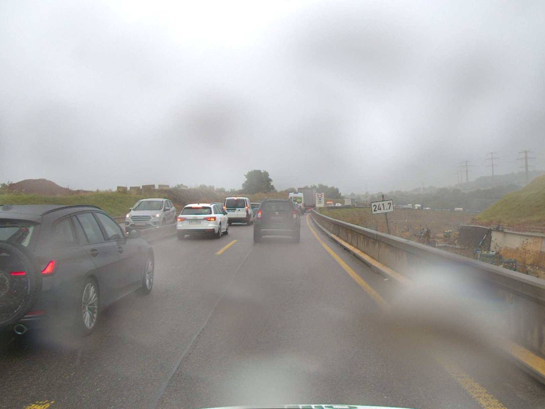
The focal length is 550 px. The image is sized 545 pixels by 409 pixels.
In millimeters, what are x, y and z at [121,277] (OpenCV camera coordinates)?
(-2020, 930, 7413)

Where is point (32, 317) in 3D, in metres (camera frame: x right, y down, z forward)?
(-2.17, 0.97, 5.04)

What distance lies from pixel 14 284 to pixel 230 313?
3.49 metres

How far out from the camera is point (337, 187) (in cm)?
1434

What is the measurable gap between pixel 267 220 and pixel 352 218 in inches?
256

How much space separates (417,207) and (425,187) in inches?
21.1

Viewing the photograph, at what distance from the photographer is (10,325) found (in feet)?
16.2

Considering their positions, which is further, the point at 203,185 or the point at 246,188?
the point at 203,185

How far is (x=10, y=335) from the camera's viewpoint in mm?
4900

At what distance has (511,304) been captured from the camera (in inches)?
203

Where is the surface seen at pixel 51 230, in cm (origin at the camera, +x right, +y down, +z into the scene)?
(-200, 23, 503)

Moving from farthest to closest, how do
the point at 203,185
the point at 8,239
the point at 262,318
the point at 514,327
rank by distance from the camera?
the point at 203,185
the point at 262,318
the point at 514,327
the point at 8,239

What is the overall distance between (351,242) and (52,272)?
12509 mm

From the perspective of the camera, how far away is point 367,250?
14098 millimetres

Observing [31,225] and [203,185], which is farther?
[203,185]

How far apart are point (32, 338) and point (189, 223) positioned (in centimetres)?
1701

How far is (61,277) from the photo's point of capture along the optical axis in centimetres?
546

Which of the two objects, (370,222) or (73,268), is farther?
(370,222)

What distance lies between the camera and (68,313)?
523 cm

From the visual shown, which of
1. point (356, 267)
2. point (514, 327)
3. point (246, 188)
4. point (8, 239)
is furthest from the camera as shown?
point (246, 188)

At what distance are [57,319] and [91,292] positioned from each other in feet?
5.22

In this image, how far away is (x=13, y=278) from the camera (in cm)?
469

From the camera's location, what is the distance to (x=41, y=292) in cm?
490
